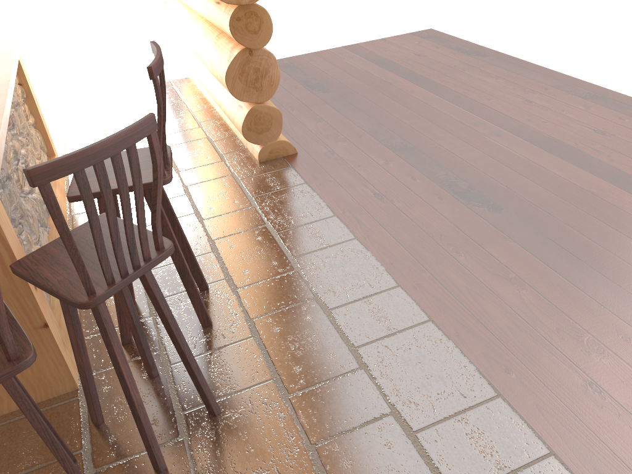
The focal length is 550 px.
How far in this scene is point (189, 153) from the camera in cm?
455

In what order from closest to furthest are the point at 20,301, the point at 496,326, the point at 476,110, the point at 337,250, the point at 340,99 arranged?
the point at 20,301, the point at 496,326, the point at 337,250, the point at 476,110, the point at 340,99

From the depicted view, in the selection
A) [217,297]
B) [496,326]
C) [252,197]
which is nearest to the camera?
[496,326]

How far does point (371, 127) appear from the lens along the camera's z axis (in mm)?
4692

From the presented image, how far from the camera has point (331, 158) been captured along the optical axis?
4.25 m

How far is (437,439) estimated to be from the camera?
6.97ft

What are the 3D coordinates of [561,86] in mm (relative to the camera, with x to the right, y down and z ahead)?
(2299, -1414, 5130)

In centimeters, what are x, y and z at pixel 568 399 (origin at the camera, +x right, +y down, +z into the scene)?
(103, 66, 223)

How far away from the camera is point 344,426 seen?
2211mm

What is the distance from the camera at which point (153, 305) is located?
6.57 ft

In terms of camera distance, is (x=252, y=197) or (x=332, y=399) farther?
(x=252, y=197)

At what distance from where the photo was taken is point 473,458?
80.5 inches

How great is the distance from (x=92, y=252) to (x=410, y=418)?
1375 millimetres

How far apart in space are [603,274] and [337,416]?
1.63 metres

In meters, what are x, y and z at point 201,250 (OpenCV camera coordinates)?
(-0.70, 0.08, 3.35)

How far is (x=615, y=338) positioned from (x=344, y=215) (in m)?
1.69

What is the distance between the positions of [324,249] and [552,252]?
128cm

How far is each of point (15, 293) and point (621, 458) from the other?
2372mm

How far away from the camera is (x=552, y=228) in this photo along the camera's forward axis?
324 centimetres

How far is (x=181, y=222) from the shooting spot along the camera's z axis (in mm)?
3641

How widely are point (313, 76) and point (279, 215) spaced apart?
9.39 ft

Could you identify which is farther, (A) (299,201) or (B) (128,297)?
(A) (299,201)

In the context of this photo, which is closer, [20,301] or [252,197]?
[20,301]
